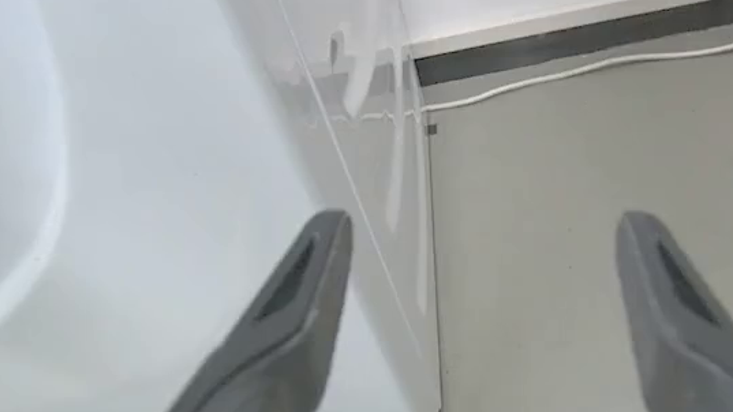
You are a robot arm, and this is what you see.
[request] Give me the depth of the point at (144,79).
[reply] 10.6 inches.
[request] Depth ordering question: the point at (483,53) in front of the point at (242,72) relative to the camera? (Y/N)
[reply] N.
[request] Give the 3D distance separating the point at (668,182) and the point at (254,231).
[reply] 19.3 inches.
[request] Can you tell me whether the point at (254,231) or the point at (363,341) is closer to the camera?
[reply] The point at (254,231).
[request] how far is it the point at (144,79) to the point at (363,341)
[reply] 7.5 inches.
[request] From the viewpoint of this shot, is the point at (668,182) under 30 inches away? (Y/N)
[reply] Y.
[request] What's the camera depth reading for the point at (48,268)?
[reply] 13.6 inches.
